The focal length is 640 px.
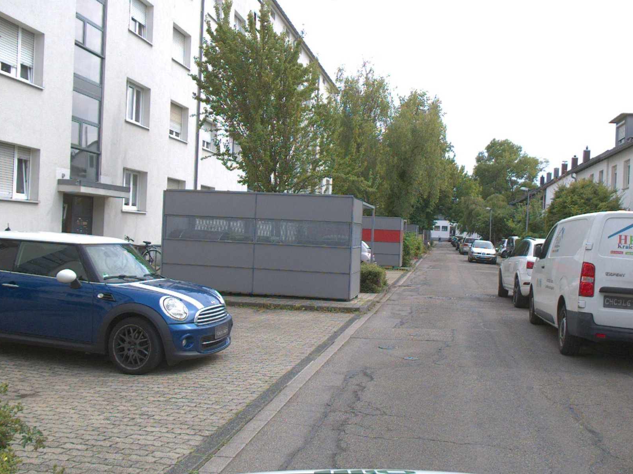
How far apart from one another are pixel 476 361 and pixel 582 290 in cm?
159

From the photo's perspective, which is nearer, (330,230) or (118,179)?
(330,230)

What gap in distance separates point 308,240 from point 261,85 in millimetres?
6301

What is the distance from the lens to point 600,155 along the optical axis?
35615 millimetres

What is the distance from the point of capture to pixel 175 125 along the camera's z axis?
25.3 meters

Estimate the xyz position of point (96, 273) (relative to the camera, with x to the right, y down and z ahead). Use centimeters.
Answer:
(-250, 39, 733)

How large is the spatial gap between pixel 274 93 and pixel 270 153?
1694mm

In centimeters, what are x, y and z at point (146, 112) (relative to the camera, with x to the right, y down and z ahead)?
(-597, -418, 2258)

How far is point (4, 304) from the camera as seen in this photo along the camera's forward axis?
292 inches

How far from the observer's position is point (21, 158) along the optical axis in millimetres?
16632

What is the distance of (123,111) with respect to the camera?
67.8 ft

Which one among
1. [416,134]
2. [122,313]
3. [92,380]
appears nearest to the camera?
[92,380]

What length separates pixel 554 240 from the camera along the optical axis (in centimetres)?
1042

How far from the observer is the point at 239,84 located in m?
19.0

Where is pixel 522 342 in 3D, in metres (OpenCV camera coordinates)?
(3.06, 1.50, 9.46)

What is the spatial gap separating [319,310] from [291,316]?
4.14 feet

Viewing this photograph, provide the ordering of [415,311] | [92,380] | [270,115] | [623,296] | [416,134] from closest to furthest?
[92,380], [623,296], [415,311], [270,115], [416,134]

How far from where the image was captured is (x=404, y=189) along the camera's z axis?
45027 mm

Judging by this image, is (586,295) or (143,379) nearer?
(143,379)

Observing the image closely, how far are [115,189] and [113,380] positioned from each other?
13.3 metres

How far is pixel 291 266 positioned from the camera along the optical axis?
14509mm

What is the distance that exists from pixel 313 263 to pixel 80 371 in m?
7.79
